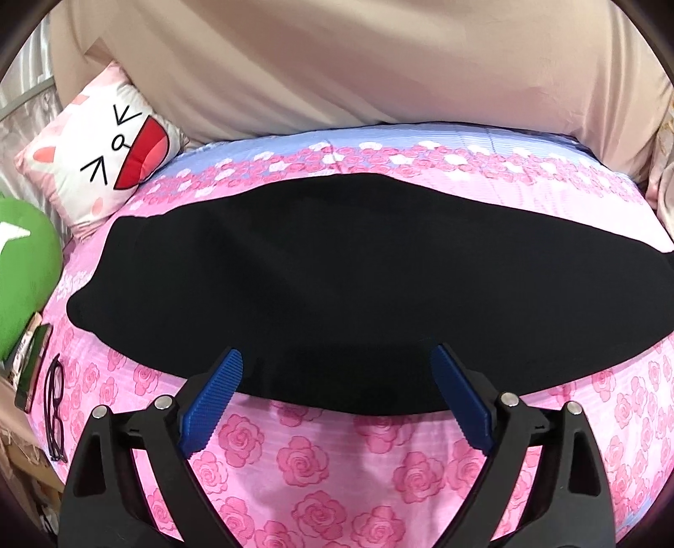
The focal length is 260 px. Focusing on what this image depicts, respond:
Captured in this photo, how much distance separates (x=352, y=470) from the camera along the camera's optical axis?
12.0cm

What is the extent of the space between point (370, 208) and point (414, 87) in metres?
0.289

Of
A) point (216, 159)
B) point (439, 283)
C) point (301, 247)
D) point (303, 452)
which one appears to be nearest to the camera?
point (303, 452)

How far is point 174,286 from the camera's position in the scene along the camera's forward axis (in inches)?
8.31

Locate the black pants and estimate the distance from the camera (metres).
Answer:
(303, 274), 0.202 metres

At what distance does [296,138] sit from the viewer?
0.476 metres

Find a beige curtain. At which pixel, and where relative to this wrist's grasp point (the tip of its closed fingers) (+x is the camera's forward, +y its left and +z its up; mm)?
(337, 63), offset (191, -4, 381)

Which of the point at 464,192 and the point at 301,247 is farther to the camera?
the point at 464,192

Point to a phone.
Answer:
[33,371]

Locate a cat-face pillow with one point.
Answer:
[105, 155]

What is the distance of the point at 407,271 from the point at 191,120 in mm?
591

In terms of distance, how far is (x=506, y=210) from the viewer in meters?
0.237

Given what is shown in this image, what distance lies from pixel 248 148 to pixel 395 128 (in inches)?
12.07

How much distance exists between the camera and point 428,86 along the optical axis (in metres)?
0.330

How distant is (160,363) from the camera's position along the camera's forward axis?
172 millimetres

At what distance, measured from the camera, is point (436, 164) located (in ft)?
1.129

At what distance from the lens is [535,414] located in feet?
0.181

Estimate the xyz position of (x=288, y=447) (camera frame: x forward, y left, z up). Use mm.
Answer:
(132, 29, -107)

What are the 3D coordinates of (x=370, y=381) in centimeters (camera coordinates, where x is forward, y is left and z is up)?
(15.2, -2.2, -6.7)

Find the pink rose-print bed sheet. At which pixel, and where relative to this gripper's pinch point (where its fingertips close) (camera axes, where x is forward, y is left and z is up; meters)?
[319, 468], offset (-0.008, 0.009, -0.080)

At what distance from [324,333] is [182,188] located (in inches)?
16.73
